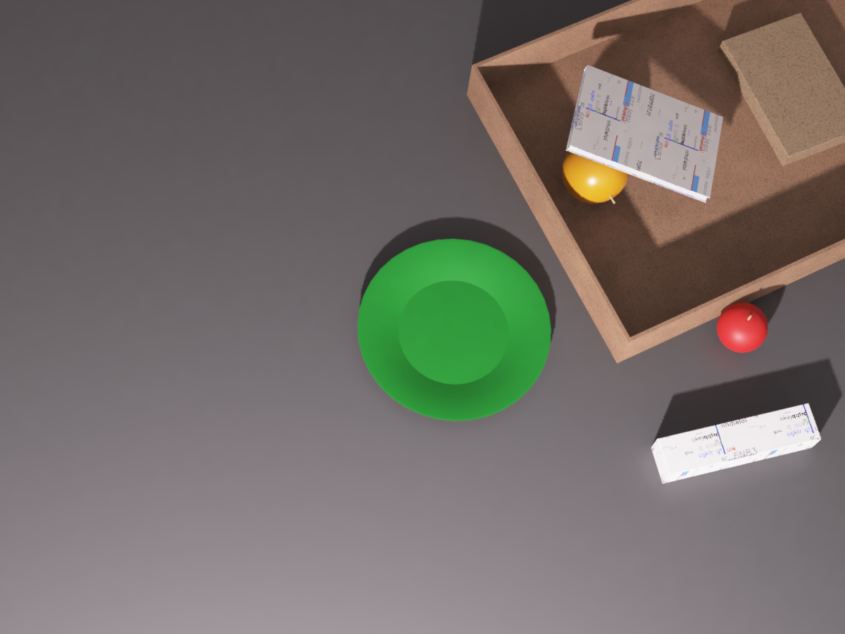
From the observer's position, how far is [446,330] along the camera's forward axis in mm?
1811

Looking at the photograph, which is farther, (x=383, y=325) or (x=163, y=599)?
(x=383, y=325)

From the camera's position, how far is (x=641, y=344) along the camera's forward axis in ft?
5.851

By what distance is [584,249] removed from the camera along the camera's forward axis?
186.0 centimetres

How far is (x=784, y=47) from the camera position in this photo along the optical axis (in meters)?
1.948

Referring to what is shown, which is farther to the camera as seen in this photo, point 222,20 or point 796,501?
point 222,20

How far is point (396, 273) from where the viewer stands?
182.3cm

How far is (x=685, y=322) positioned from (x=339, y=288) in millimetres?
415

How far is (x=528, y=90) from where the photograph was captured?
193.5 centimetres

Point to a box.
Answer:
[735,442]

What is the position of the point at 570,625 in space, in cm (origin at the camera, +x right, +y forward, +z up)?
(16.7, 169.9, -34.6)

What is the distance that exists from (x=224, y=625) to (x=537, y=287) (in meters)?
0.541

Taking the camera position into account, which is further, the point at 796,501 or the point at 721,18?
the point at 721,18

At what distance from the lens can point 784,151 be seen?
1898 mm

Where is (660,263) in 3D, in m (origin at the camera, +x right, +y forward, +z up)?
(0.293, 1.860, 0.066)

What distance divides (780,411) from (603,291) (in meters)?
0.249

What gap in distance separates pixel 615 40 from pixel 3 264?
2.706ft

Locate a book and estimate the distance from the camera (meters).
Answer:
(645, 134), 1.831 meters

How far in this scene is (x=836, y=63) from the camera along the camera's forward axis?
6.481 feet
